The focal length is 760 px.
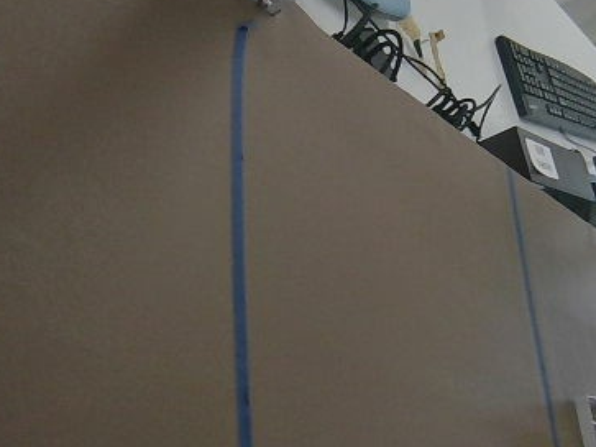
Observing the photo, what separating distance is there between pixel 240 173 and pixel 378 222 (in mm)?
147

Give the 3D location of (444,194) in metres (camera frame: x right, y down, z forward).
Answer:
(0.136, -0.027, 0.703)

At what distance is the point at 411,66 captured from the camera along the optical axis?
3.202 feet

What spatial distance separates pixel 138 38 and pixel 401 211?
0.264m

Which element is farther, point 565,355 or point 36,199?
point 565,355

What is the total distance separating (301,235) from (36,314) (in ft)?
0.681

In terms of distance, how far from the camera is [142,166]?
441mm

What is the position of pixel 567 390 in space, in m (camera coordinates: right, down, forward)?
(0.274, 0.169, 0.757)

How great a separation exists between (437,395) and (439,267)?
0.118m

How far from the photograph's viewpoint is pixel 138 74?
0.463m

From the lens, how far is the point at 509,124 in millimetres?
1168

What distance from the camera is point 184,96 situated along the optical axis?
0.485 m

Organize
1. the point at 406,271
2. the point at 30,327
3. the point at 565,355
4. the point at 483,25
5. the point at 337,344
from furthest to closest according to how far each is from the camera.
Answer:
the point at 483,25 → the point at 565,355 → the point at 406,271 → the point at 337,344 → the point at 30,327

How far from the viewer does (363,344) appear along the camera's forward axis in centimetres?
53.7

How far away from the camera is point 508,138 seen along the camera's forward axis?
1.002 m

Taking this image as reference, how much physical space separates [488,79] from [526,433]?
2.115 ft

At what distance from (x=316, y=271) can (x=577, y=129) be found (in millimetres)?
976

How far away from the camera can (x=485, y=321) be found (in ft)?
2.235

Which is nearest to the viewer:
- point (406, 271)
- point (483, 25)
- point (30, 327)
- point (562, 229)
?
point (30, 327)

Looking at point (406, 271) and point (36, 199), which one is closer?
point (36, 199)

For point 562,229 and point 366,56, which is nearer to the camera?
point 366,56

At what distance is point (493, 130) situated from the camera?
110.9cm

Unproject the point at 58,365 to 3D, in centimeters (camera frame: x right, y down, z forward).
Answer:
(-11.1, 6.6, 36.1)
